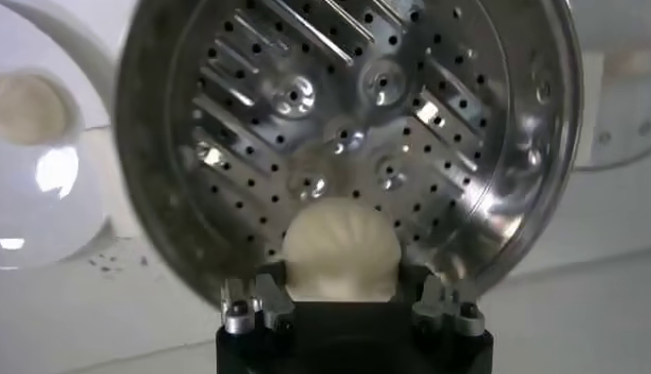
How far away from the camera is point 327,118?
0.933ft

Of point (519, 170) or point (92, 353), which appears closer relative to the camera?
point (519, 170)

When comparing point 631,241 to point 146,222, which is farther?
point 631,241

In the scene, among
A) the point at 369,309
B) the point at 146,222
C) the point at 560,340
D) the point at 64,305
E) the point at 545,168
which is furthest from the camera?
the point at 64,305

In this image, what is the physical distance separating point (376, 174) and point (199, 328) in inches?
15.33

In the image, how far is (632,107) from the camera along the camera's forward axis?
1.490ft

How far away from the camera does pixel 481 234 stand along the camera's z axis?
28.7cm

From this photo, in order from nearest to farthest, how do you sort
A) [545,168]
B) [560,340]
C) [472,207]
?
[545,168], [472,207], [560,340]

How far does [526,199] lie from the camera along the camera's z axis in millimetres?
260

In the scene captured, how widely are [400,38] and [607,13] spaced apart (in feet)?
1.074

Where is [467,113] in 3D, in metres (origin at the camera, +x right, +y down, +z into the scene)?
(0.120, -0.062, 0.290)

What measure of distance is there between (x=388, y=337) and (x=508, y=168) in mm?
212

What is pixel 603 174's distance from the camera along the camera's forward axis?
487mm

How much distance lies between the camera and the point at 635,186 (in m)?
0.498

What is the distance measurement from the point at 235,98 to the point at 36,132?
0.299 meters

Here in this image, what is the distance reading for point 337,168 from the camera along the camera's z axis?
0.975ft

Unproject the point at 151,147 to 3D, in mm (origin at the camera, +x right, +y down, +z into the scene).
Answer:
(-126, -29, 251)

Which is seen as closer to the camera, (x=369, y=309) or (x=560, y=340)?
(x=369, y=309)

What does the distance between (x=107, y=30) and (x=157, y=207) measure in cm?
26.3

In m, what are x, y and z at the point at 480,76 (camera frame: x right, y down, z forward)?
(0.127, -0.090, 0.282)

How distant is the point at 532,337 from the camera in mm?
430

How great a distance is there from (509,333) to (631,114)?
13.11 inches

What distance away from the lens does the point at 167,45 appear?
0.771ft
